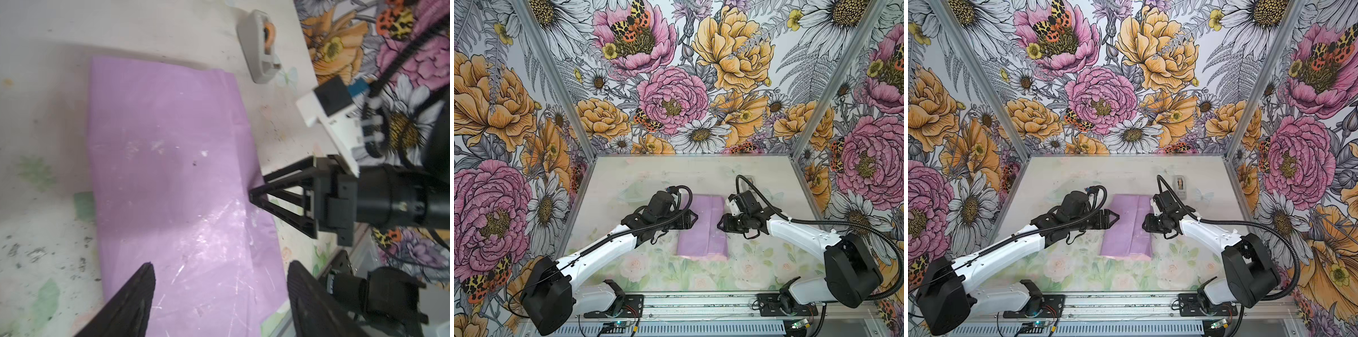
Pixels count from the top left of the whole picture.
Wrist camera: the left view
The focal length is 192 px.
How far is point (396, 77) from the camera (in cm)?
50.7
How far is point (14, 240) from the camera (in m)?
0.164
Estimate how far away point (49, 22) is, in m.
0.208
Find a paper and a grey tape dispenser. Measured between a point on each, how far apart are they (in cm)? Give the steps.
Paper: pixel (163, 162), depth ≈ 18.1 cm
Grey tape dispenser: pixel (261, 44), depth ≈ 37.1 cm
Difference in the image plane ≈ 25.1 cm
Depth difference = 37.1 − 18.1 = 19.0 cm
Straight-line distance = √(difference in the image plane² + depth difference²) = √(25.1² + 19.0²) = 31.5 cm
